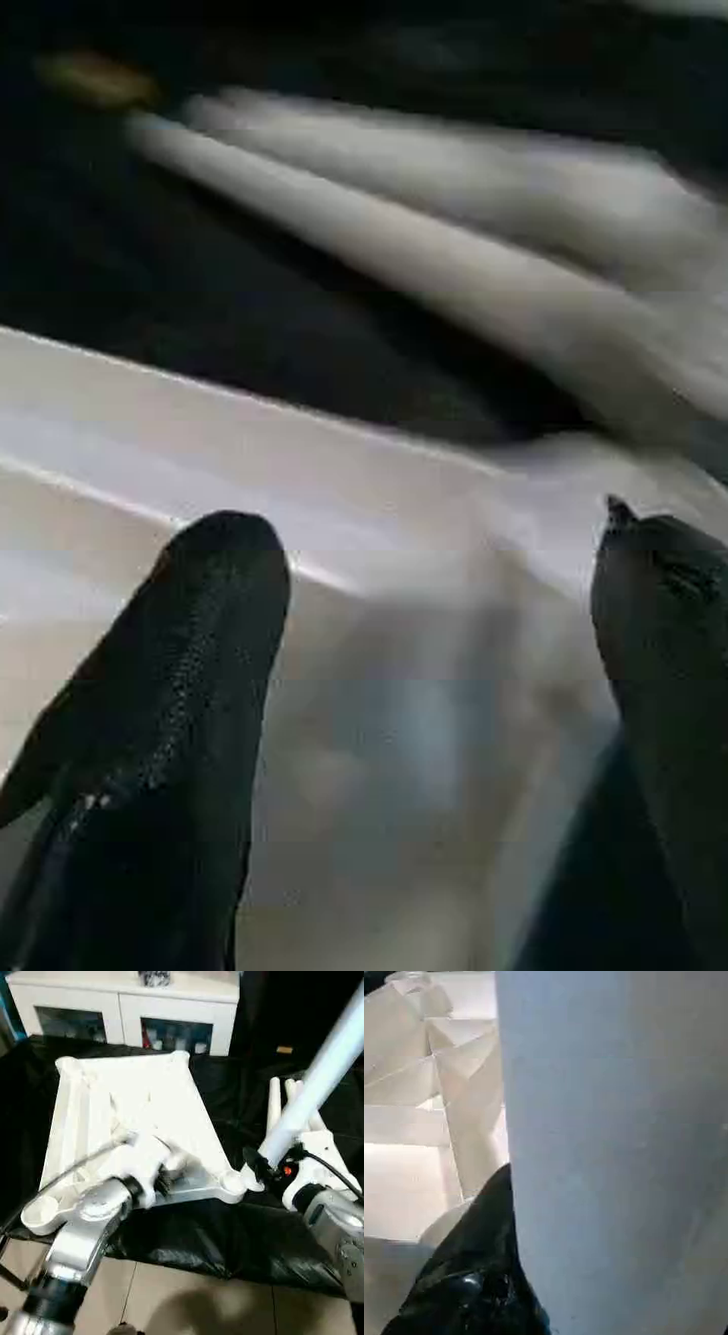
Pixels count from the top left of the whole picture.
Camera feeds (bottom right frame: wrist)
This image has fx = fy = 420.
Distance, the leg @ <667, 1116> to point <584, 1290>? 3.2 centimeters
Using depth, how far is point <676, 1312> from point <413, 1212>? 28.5 centimeters
From where the camera stands, is the leg @ <667, 1116> or point <413, 1212> closer? The leg @ <667, 1116>
does point <590, 1270> exceed 3.8 centimeters in distance from the camera Yes
Tell me the distance from the viewpoint to point <676, 1312>. 6.3 centimeters
What's the straight distance from point <669, 1097> over to point <590, 1270>? 2.9 centimeters
Depth to point <669, 1097>, please. 4.3 centimeters
Determine the distance from point <659, 1243> to point <485, 1289>. 2.9 centimeters
